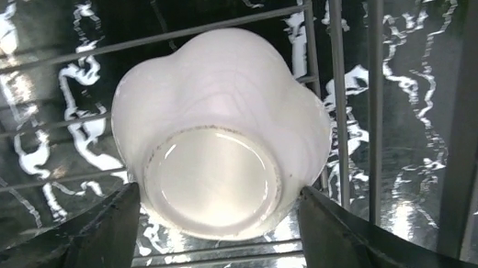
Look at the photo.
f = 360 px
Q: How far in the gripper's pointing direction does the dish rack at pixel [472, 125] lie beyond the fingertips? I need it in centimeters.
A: 4.4 centimeters
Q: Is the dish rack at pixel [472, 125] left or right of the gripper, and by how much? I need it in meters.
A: right: 0.130 meters
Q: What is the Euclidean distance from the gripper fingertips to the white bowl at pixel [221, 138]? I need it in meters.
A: 0.033 meters
